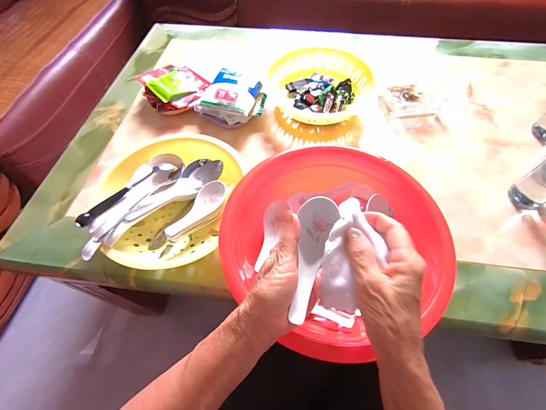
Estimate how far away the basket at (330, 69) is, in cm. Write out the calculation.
Edge pixels: (268, 81), (374, 81)
Real span across the line of sight ≈ 24.3 cm
Span in pixels = 374 - 268 = 106 px
Focal length ≈ 270 px
Depth = focal length × real span / span in pixels = 270 × 24.3 / 106 = 61.9 cm
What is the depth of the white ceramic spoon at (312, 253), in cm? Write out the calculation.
Edge pixels: (330, 199), (288, 320)
Real span across the line of sight ≈ 13.3 cm
Span in pixels = √((330 - 288)² + (320 - 199)²) = 128 px
Depth = focal length × real span / span in pixels = 270 × 13.3 / 128 = 28.1 cm
